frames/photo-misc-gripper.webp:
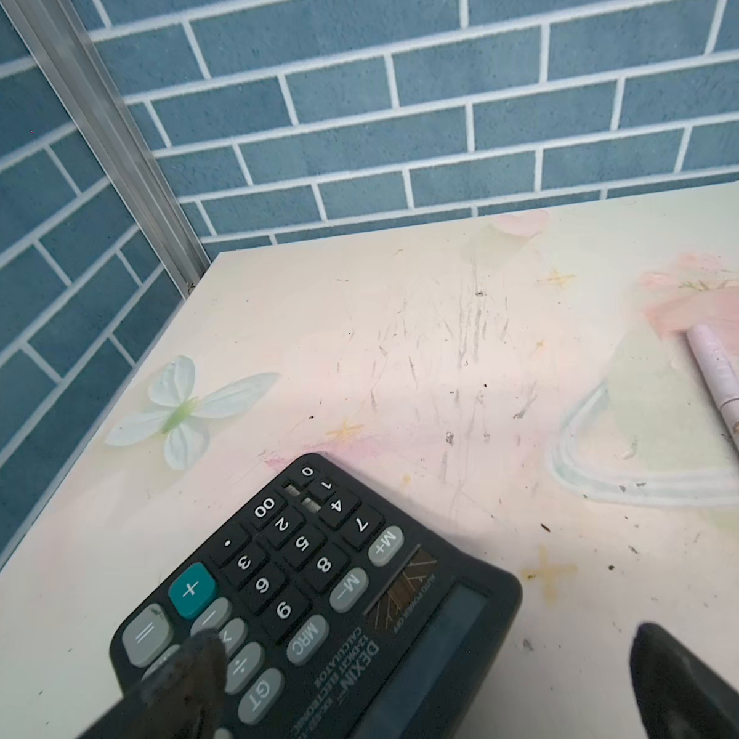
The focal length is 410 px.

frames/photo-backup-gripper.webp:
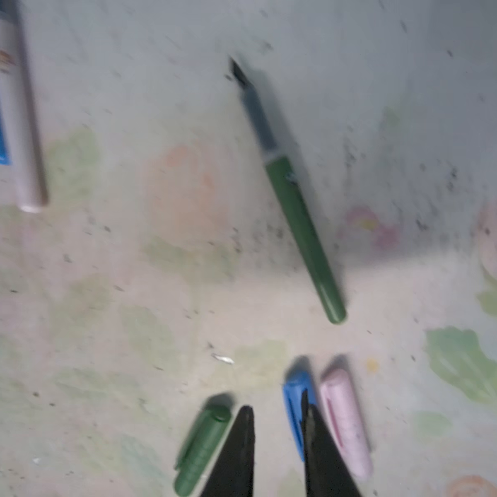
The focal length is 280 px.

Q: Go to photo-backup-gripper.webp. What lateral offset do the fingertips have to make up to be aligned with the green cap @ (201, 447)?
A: 4.0 cm to the left
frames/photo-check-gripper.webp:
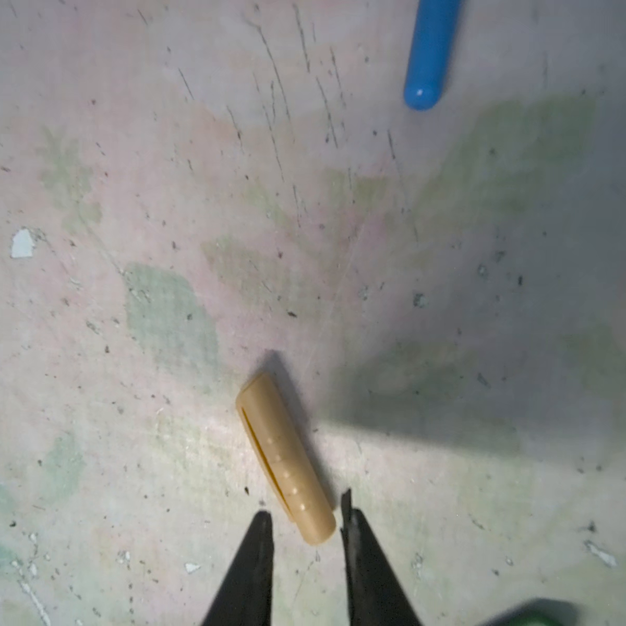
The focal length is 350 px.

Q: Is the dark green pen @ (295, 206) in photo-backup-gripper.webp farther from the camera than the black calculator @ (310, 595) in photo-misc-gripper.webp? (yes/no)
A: No
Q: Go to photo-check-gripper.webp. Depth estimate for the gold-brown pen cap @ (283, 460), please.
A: 12.4 cm
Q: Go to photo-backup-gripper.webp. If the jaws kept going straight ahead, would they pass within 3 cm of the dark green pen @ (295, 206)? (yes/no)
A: No
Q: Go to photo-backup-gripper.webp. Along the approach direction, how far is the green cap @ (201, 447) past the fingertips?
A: 3.5 cm
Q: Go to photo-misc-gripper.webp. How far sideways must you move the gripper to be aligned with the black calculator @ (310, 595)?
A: 4.5 cm to the left
